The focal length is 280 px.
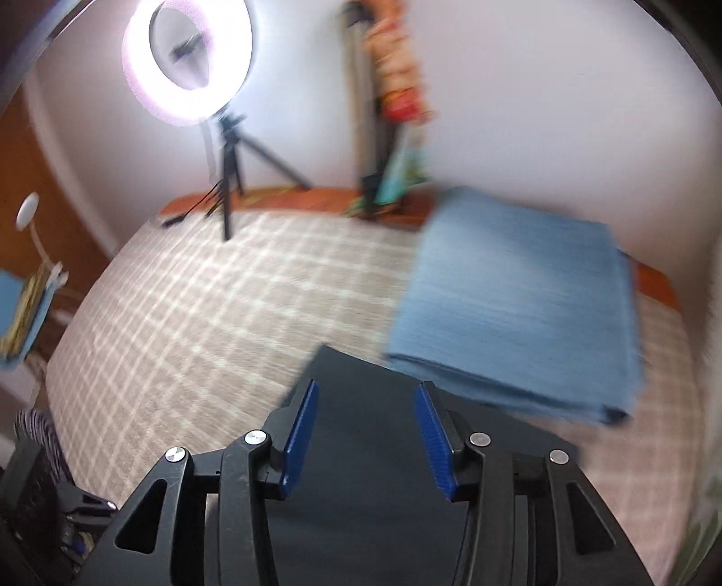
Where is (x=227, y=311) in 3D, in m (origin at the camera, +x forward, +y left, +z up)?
(0.304, 0.158, -0.009)

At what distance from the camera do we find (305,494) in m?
0.154

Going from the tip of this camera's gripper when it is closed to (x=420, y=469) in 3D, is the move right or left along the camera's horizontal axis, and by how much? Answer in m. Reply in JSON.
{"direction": "right", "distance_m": 0.039}

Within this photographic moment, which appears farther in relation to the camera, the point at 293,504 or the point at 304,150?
the point at 304,150

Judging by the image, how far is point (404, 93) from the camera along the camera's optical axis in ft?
0.749

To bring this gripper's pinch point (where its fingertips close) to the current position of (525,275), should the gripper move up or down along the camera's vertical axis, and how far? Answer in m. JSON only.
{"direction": "up", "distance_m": 0.064}

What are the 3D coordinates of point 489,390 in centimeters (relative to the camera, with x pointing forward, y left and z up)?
(18.5, -9.7, -6.5)

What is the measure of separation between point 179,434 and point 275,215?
1.128 feet

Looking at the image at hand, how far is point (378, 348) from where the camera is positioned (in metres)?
0.248

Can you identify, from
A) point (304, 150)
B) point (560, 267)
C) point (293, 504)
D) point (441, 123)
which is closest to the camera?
point (293, 504)

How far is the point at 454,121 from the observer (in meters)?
0.284

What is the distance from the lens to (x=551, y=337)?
18.9cm

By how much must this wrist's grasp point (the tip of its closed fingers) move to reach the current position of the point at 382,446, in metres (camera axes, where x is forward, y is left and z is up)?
(0.042, -0.014, -0.060)

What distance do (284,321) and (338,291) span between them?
2.56 inches

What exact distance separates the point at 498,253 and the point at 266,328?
9.89 inches

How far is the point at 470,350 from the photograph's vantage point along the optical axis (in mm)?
199

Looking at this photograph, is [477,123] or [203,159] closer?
[477,123]

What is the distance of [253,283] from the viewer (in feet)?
1.067

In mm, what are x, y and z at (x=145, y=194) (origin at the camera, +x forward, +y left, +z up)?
(673, 725, 373)

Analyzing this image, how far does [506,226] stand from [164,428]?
0.431m

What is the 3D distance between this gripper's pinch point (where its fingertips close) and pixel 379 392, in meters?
0.074

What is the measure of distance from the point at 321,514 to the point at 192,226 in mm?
523

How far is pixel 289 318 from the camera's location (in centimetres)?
28.4

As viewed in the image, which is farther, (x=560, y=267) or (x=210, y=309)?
(x=210, y=309)

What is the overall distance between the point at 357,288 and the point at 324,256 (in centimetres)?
7.1

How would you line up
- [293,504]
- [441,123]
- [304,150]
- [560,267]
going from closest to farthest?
1. [293,504]
2. [560,267]
3. [441,123]
4. [304,150]

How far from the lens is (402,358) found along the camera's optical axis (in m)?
0.209
